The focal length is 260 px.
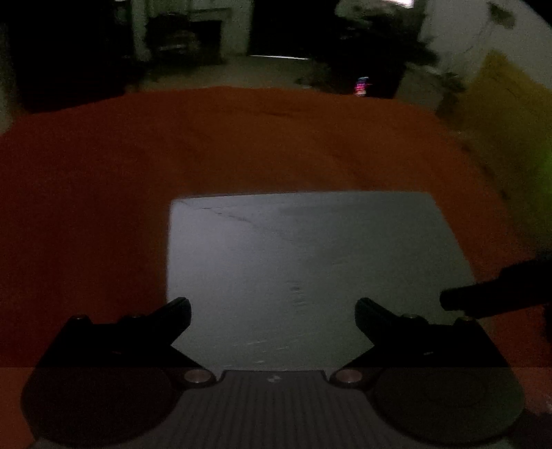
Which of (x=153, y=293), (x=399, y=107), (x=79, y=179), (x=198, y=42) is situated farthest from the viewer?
(x=198, y=42)

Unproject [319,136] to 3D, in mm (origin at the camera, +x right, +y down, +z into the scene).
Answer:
(112, -268, 601)

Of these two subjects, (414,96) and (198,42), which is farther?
(198,42)

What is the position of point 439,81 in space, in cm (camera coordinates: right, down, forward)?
(80.6, -79.4, 88.4)

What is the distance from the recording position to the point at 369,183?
0.514 meters

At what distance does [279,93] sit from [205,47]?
2174 mm

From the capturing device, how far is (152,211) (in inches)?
15.91

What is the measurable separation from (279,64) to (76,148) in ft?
8.937

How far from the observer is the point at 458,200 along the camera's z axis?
1.785 ft

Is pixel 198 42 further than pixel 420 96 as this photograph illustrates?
Yes

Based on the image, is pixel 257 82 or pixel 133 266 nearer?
pixel 133 266

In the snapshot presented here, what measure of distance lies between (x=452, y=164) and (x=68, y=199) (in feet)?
3.390

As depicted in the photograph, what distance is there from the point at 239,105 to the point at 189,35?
2250mm

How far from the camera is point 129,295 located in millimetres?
318

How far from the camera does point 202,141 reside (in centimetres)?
53.8

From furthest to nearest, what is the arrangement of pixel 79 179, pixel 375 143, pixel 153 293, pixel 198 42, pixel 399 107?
pixel 198 42 > pixel 399 107 > pixel 375 143 > pixel 79 179 > pixel 153 293

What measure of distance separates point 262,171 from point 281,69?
260.0cm

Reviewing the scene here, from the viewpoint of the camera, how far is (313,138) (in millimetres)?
593

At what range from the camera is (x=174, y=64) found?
7.007 feet

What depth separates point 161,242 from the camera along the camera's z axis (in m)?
0.372

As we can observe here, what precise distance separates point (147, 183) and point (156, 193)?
0.038 meters

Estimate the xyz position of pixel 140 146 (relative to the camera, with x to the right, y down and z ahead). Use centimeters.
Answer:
(-31.0, -22.4, 51.1)

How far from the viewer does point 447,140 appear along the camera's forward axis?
773 millimetres
